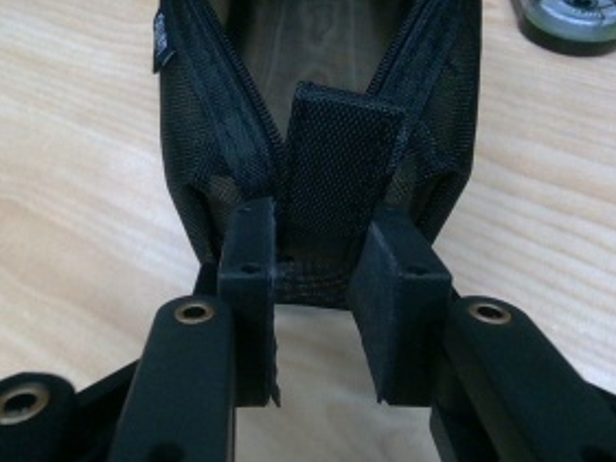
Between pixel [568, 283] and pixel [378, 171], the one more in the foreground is pixel [378, 171].
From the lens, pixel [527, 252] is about 165 mm away.
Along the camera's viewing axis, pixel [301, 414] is 133 mm out.
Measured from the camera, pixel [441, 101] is 98 mm away.
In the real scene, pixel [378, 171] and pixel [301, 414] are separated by 78 mm, point to point.
